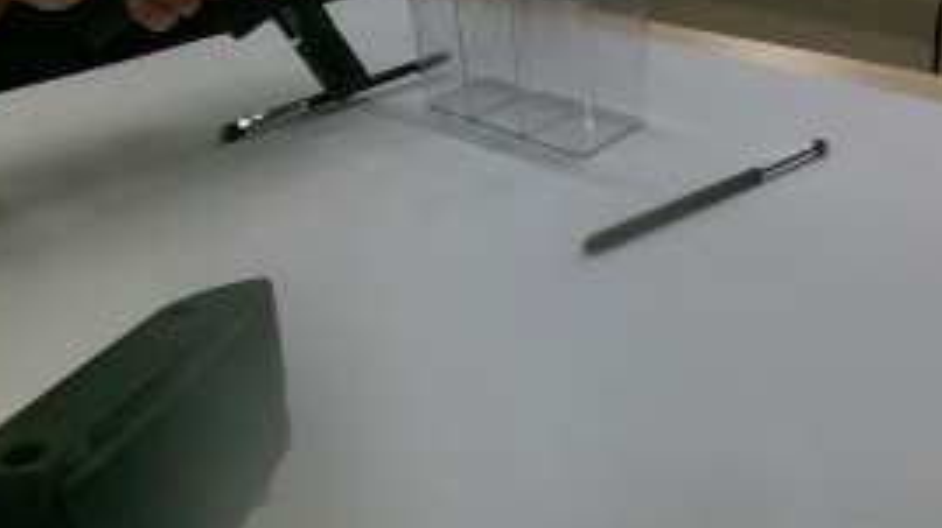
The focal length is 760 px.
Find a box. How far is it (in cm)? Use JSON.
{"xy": [530, 29], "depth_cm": 37.1}
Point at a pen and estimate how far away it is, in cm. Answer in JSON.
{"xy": [278, 110], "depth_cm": 44.5}
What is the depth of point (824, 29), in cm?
153.9
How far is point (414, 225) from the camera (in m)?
0.343
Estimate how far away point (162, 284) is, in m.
0.312
